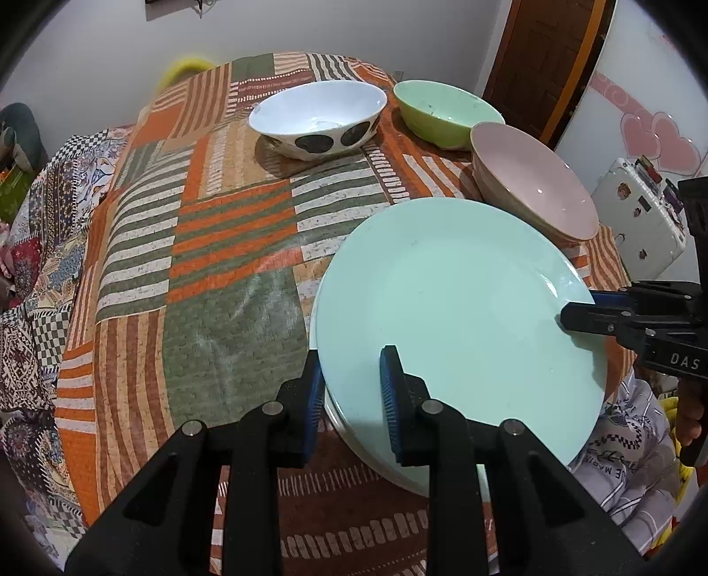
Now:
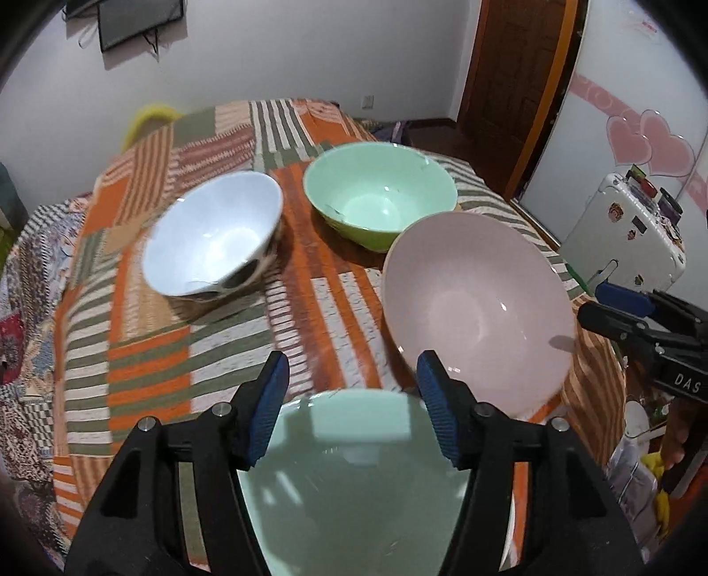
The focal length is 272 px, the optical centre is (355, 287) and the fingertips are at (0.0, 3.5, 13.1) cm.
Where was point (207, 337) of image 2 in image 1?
[312, 182]
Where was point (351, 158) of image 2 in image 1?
[422, 89]
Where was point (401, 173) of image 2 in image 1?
[459, 107]
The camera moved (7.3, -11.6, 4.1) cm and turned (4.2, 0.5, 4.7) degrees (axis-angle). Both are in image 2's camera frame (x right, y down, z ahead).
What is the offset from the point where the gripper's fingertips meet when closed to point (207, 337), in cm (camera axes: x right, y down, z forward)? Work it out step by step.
Match in image 1: (312, 182)
Lens distortion: too large to triangulate
Depth ≈ 19.8 cm
Right of the camera ≈ -12.1 cm
Down from the camera ≈ 4.2 cm
Offset = (right, down, depth) - fingertips = (-12.1, 4.2, 19.8) - (0.0, 3.5, 13.1) = (-12.1, 0.7, 6.7) cm
Would the fingertips close on that exact spot? no
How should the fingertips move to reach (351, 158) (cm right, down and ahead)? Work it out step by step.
Match in image 1: (422, 89)
Lens distortion: too large to triangulate
Depth ≈ 27.6 cm
Right of the camera ≈ -0.4 cm
Down from the camera ≈ -14.1 cm
Offset = (right, down, depth) - fingertips = (-0.4, -14.1, 27.6) - (0.0, 3.5, 13.1) = (-0.4, -17.6, 14.5) cm
Would the fingertips close on that exact spot? no
